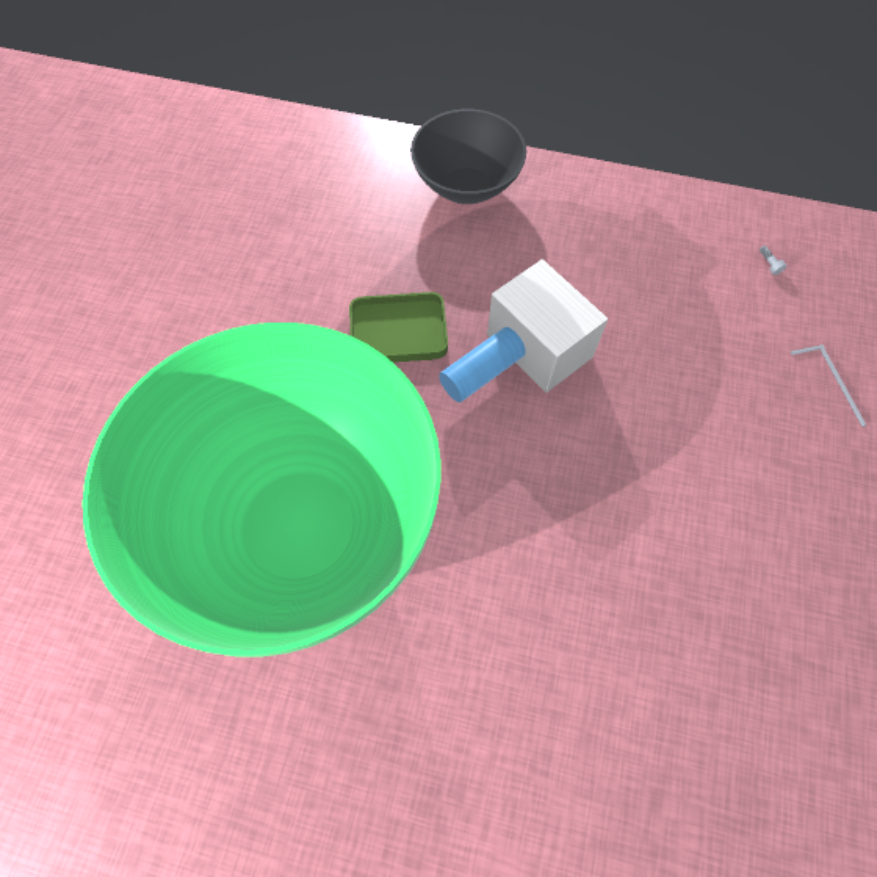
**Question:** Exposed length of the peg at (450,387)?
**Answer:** 2 inches

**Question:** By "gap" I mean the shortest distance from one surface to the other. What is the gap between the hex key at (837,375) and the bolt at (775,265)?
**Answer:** 3 inches

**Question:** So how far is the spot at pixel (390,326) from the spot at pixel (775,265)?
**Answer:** 12 inches

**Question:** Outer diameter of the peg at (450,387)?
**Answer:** 1 inch

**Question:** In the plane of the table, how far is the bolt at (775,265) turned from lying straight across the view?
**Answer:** 67°

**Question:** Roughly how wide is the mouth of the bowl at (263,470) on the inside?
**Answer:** 7 inches

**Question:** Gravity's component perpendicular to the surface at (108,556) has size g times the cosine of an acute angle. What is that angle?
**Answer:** 83°

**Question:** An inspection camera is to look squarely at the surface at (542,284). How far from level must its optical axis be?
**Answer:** 90°

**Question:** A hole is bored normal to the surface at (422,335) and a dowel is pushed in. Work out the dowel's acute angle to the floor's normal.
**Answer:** 0°

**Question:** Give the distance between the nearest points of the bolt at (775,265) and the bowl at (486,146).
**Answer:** 8 inches

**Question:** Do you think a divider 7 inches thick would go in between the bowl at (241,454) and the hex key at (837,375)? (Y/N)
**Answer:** Y

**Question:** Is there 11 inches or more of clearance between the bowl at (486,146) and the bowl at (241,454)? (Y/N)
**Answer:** N

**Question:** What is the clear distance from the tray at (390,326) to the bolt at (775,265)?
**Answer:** 10 inches

